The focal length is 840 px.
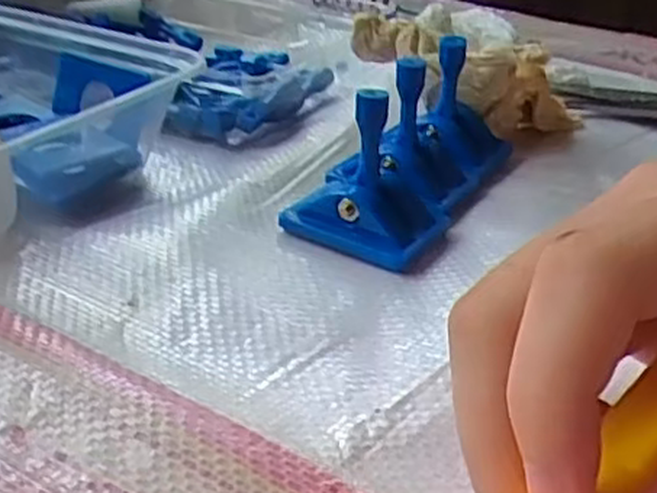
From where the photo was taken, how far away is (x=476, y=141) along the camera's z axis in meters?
0.309

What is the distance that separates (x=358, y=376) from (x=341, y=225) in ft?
0.206

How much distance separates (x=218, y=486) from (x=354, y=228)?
10.5 cm

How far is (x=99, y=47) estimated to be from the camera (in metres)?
0.305

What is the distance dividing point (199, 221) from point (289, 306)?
0.050 metres

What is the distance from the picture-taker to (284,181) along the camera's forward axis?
0.287 meters

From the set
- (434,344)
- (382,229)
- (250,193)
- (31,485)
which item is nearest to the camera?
(31,485)

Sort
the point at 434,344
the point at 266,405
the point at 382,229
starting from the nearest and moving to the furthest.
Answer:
1. the point at 266,405
2. the point at 434,344
3. the point at 382,229

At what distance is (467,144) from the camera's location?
0.306m

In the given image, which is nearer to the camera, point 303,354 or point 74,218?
point 303,354

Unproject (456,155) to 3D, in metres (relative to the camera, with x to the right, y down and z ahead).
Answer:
(0.045, -0.032, 0.298)

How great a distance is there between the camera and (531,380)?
0.405ft

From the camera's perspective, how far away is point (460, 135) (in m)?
0.306

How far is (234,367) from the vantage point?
7.92 inches

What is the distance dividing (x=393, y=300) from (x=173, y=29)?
24.1cm

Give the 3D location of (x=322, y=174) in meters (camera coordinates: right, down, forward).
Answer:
(-0.002, -0.025, 0.294)

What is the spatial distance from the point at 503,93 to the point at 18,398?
213mm

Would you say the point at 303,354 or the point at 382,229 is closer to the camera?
the point at 303,354

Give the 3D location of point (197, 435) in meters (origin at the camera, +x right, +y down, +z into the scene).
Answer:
(-0.027, 0.039, 0.172)

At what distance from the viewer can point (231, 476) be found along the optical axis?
0.164 m

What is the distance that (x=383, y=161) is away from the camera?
0.277 metres

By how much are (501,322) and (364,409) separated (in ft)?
0.196
